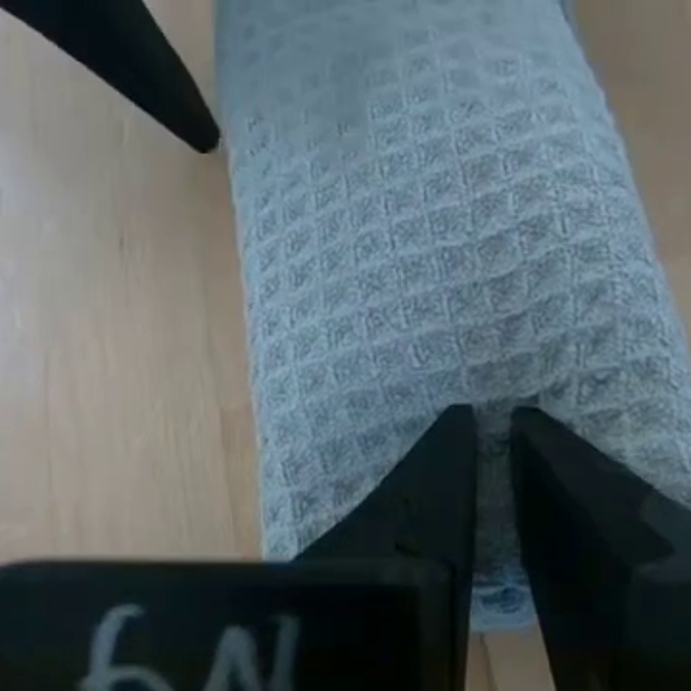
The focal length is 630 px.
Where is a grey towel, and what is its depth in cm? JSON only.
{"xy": [453, 279], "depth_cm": 12.3}
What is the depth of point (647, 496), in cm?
7.4
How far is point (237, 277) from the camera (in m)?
0.152
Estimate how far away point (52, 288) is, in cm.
16.3
